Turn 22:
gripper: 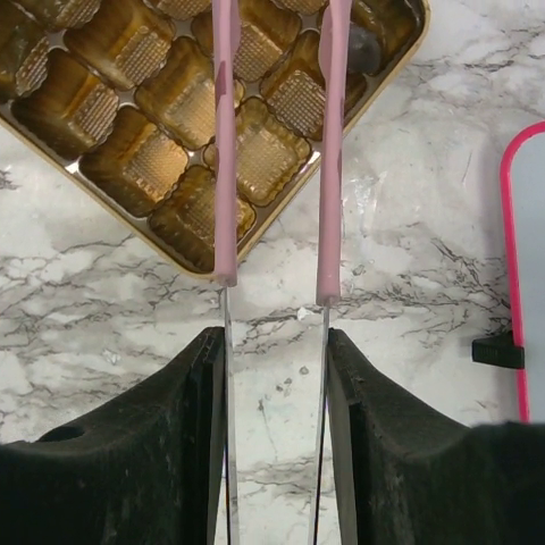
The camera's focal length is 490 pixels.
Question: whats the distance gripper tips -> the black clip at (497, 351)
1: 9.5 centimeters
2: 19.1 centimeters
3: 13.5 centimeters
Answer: 2

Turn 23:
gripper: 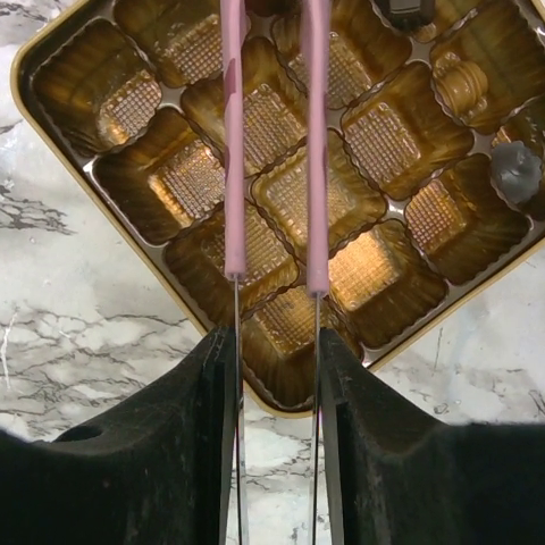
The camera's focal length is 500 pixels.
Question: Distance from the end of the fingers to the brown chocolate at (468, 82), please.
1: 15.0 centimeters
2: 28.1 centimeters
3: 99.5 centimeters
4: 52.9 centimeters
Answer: 1

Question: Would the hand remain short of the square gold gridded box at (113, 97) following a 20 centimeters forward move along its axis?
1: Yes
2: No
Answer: 2

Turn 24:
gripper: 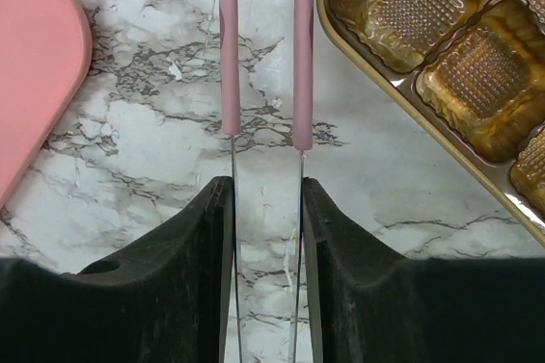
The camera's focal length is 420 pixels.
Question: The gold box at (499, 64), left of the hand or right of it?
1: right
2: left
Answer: 1

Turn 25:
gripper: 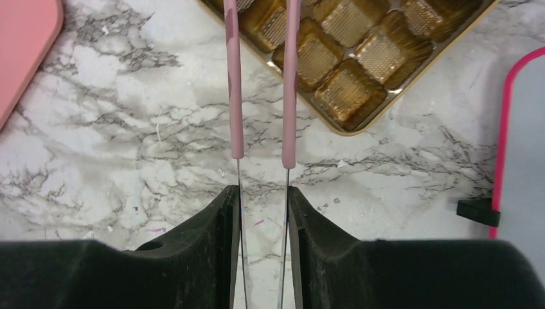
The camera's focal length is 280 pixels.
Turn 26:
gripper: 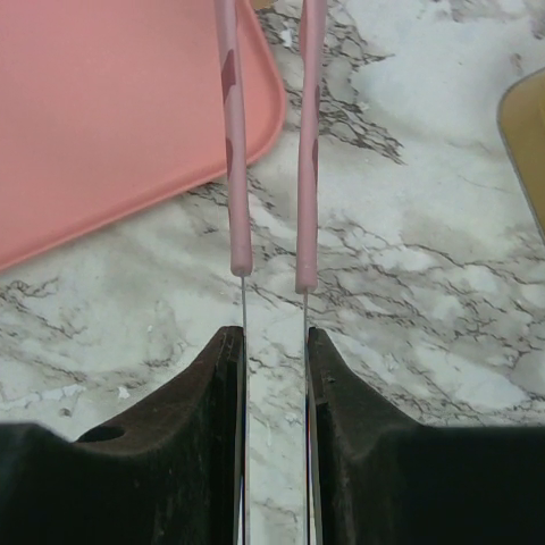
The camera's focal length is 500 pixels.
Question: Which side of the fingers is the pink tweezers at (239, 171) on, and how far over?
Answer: 1.0 centimeters left.

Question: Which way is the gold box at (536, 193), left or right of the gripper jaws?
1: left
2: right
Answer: 2

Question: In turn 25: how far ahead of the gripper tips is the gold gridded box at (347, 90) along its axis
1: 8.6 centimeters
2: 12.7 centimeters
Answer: 2

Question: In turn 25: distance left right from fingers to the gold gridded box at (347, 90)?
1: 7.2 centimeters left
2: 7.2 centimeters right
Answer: 2

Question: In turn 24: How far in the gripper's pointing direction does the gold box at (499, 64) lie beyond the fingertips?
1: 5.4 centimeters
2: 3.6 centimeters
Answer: 1

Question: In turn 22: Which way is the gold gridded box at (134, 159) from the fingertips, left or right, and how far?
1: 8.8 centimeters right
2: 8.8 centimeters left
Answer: 2

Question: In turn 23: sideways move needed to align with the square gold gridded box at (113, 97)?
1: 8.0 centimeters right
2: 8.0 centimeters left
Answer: 2

